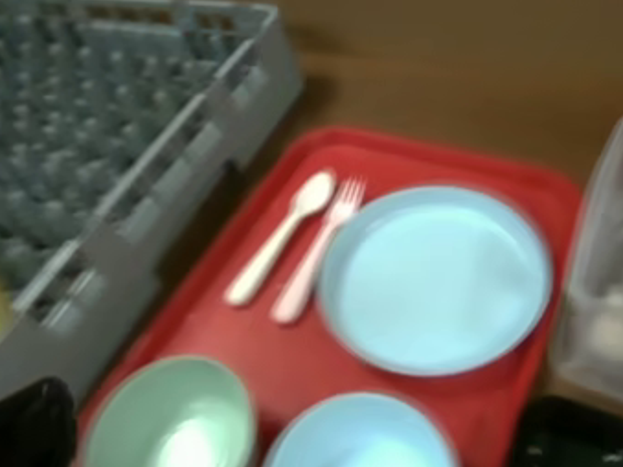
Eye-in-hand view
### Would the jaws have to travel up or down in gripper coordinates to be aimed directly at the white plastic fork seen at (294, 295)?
In the gripper's own frame, pointing straight at the white plastic fork seen at (294, 295) requires the gripper to move down.

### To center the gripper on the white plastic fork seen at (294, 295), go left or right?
Left, that's it.

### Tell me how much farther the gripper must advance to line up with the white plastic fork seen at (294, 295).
The white plastic fork seen at (294, 295) is 353 millimeters ahead.

